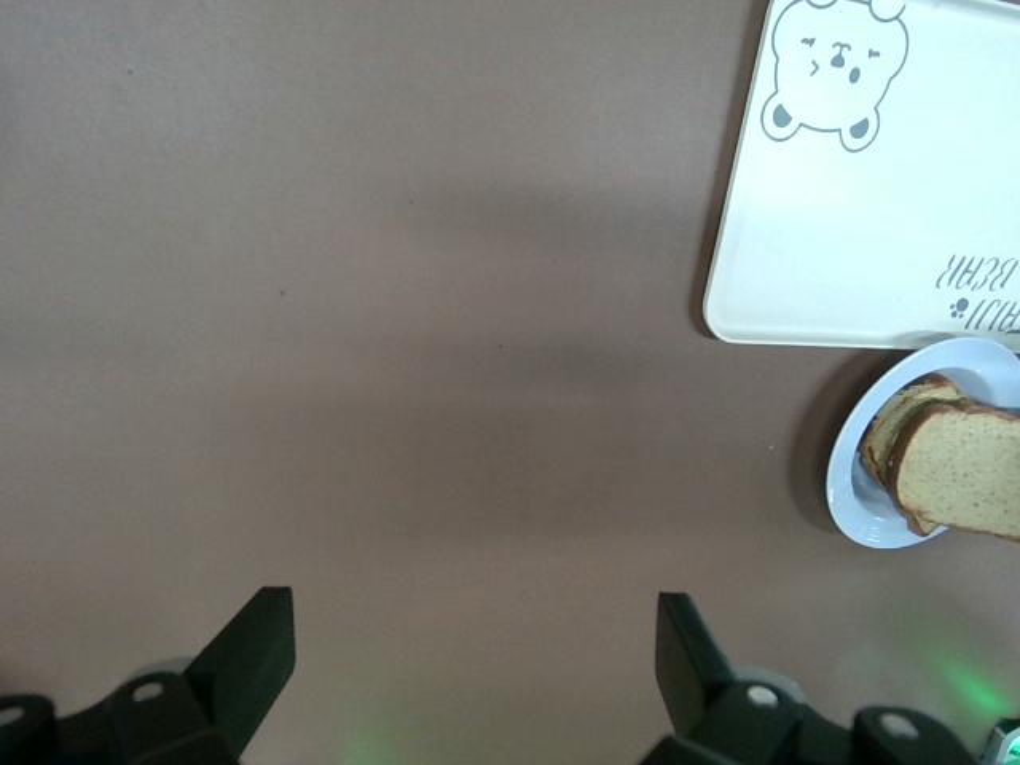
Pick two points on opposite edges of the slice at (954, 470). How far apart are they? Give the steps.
Physical size ≈ 10.5 cm
Edges: (952, 527), (957, 407)
Apparent size = √((957 - 952)² + (527 - 407)²) = 120 px
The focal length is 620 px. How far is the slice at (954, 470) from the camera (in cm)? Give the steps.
Depth = focal length · physical size / apparent size = 620 · 10.5 / 120 = 54.2 cm
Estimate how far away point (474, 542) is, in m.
0.523
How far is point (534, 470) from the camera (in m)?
0.511
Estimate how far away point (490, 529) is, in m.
0.522
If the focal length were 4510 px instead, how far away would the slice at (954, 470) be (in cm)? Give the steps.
Depth = focal length · physical size / apparent size = 4510 · 10.5 / 120 = 394.6 cm
